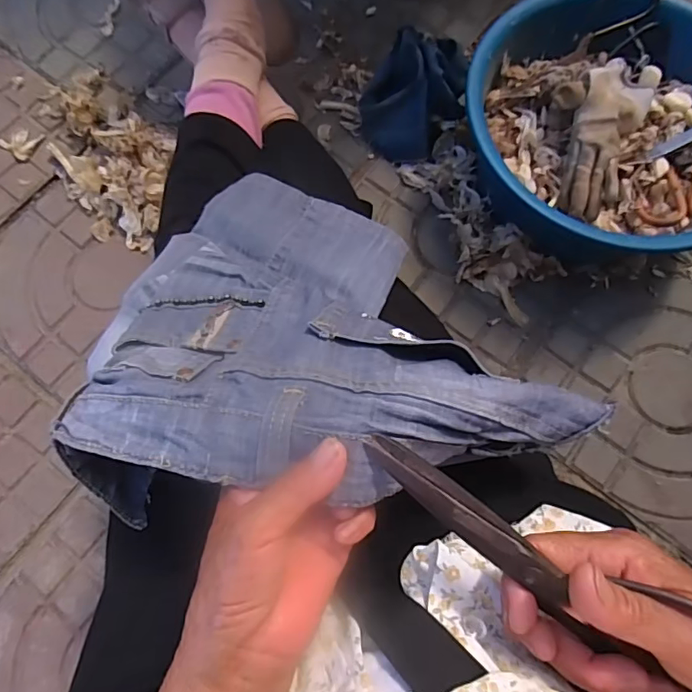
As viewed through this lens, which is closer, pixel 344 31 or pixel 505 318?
pixel 505 318

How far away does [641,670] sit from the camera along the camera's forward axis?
0.22 m

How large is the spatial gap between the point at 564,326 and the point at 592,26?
13.73 inches

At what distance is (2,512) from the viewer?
0.57m

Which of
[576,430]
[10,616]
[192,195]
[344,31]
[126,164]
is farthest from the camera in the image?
[344,31]

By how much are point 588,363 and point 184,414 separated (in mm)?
505

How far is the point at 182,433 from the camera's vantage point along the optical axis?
0.846ft

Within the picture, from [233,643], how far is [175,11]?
0.64 m

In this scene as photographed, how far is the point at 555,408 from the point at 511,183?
32.9cm

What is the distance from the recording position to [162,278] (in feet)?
1.26

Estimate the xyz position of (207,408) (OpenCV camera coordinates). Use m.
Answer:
(-0.072, 0.032, 0.263)

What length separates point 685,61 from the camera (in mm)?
602

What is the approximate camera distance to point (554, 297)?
24.50 inches

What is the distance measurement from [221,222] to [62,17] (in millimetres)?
552

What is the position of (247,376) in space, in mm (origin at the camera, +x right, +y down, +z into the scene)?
(-53, 16, 272)

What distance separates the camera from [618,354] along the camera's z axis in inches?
23.78

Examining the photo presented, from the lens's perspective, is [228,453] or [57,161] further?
[57,161]

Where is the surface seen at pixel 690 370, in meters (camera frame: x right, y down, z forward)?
(0.405, 0.028, 0.594)

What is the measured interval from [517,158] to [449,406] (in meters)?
0.44

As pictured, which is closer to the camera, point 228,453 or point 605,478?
point 228,453

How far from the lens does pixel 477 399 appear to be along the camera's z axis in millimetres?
260

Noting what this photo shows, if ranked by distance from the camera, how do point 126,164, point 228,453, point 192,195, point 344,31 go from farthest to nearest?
point 344,31, point 126,164, point 192,195, point 228,453

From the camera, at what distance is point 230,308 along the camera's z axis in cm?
34.7
